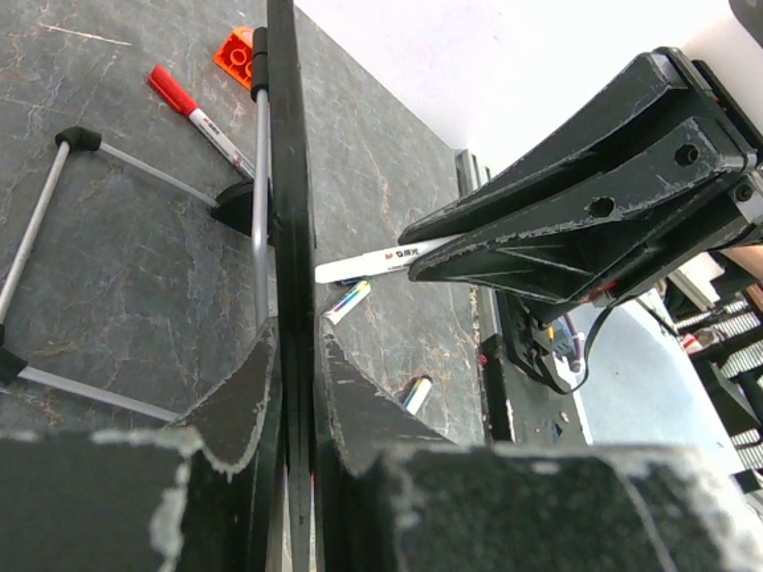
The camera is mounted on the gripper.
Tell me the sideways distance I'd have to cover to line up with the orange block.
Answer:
Probably 5.9 cm to the left.
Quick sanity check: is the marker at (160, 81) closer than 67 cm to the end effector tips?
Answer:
Yes
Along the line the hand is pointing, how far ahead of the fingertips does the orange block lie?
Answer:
36.0 cm or so.
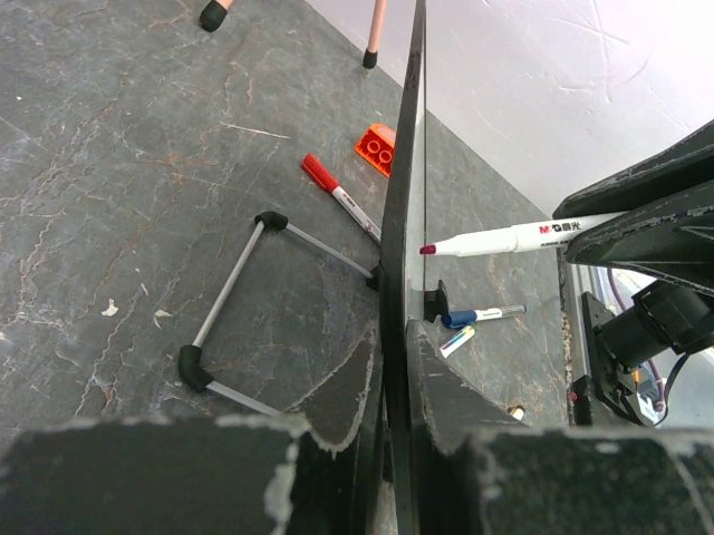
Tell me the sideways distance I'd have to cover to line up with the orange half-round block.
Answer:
Probably 2.8 cm to the left.
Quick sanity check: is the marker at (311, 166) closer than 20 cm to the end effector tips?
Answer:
No
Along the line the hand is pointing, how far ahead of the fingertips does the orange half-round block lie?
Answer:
35.3 cm or so.
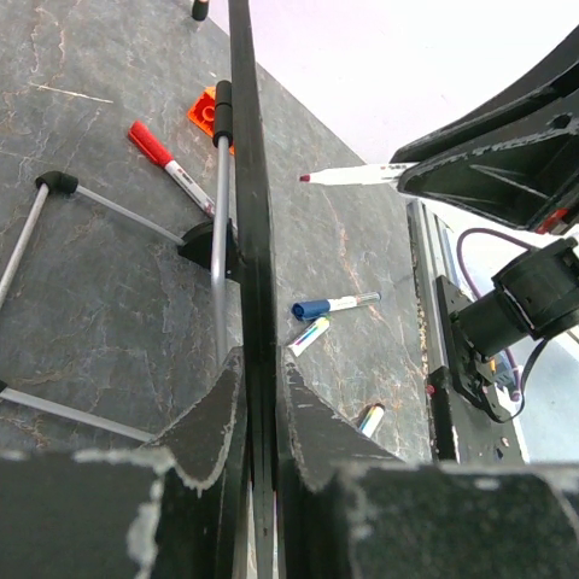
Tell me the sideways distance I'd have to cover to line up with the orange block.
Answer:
Probably 6.2 cm to the left.
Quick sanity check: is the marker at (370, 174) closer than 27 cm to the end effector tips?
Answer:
Yes
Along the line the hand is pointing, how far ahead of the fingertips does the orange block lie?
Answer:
35.6 cm or so.
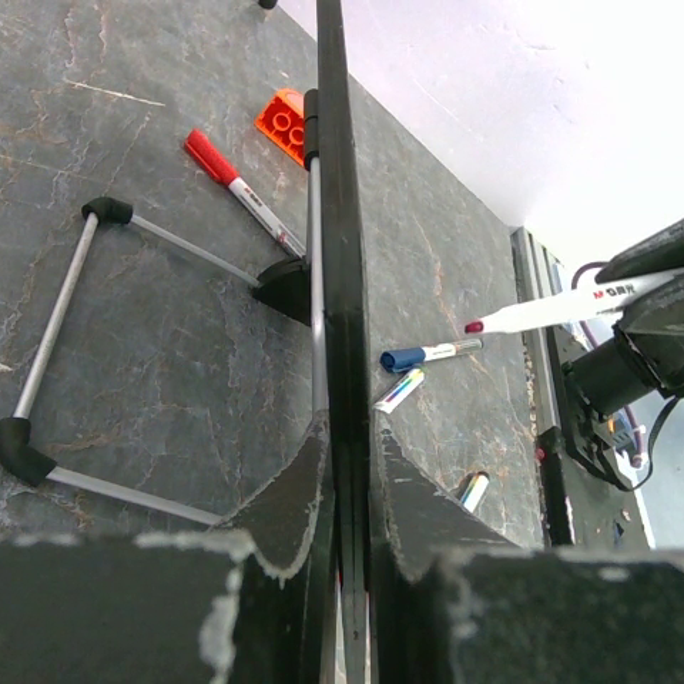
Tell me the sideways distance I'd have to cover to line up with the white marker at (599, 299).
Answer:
Probably 7.5 cm to the right.
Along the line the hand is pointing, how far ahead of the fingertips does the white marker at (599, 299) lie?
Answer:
5.1 cm or so.
